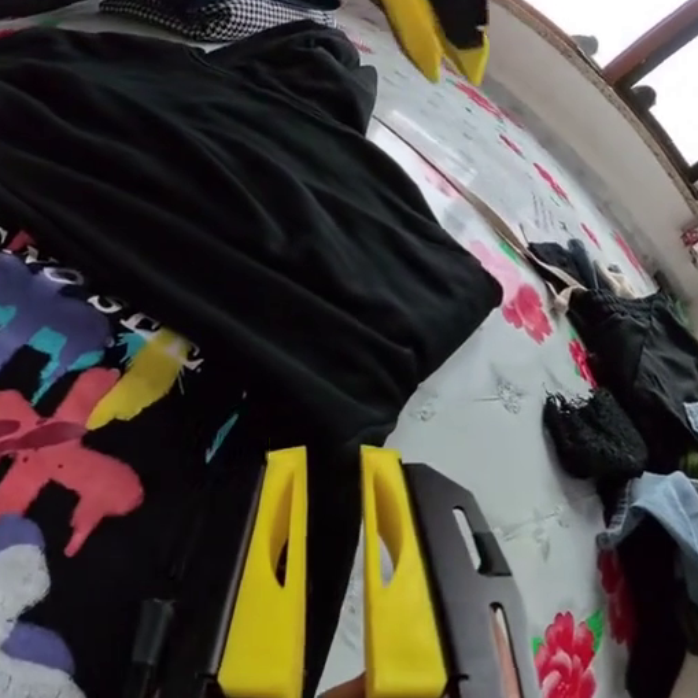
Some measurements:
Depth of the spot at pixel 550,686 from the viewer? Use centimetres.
25.1 cm
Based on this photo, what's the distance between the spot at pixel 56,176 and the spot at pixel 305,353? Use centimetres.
23.1 cm
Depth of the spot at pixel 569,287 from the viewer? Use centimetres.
63.6 cm
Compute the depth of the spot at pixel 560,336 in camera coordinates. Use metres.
0.576 m
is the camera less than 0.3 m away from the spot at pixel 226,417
yes
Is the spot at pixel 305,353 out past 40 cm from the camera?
no
